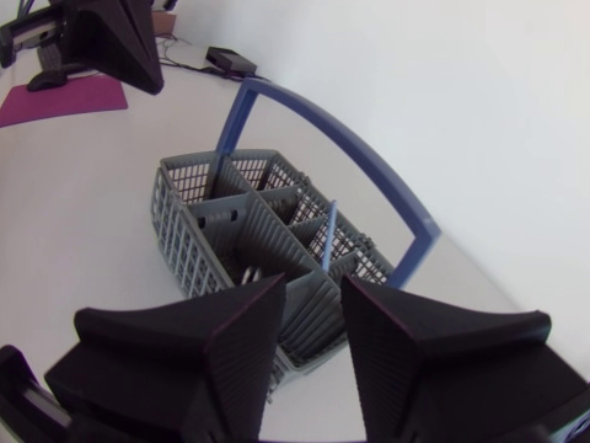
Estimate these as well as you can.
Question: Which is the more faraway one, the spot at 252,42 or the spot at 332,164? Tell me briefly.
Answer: The spot at 252,42, I'd say.

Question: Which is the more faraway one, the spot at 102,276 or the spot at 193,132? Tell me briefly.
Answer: The spot at 193,132, I'd say.

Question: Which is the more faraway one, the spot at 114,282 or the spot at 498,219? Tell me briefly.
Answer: The spot at 498,219, I'd say.

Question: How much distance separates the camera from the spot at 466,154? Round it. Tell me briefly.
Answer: Maybe 55 cm.

